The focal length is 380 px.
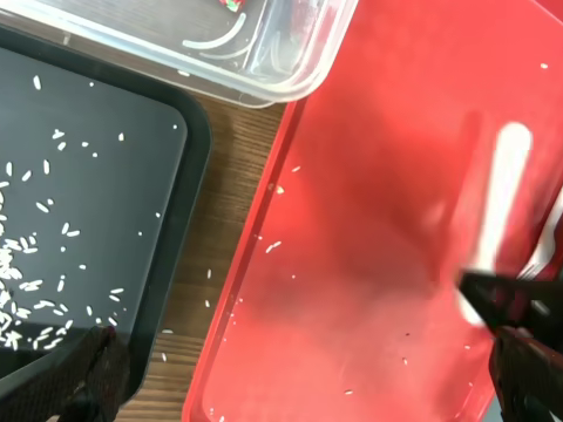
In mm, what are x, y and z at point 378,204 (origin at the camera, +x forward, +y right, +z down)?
(277, 72, -5)

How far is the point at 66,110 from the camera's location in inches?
8.21

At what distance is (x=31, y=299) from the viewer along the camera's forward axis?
23.0 centimetres

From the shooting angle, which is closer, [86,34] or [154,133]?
[86,34]

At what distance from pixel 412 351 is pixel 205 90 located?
0.27m

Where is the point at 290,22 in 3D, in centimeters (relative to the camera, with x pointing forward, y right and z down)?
(22.1, 0.5, -11.0)

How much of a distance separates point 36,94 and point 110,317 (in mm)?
135

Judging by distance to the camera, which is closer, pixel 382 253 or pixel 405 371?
pixel 382 253

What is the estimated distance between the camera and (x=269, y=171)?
0.24 meters

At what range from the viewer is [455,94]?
26.8cm

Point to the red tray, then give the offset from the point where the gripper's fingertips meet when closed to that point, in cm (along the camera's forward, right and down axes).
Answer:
(379, 294), offset (20.6, 7.3, 3.3)

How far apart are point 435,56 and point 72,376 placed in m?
0.27

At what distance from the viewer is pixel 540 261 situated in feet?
1.10

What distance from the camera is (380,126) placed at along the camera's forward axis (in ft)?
0.85

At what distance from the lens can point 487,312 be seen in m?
0.26

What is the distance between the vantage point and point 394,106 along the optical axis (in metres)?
0.26

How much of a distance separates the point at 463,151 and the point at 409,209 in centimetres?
6.2

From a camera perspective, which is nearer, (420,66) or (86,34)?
(86,34)
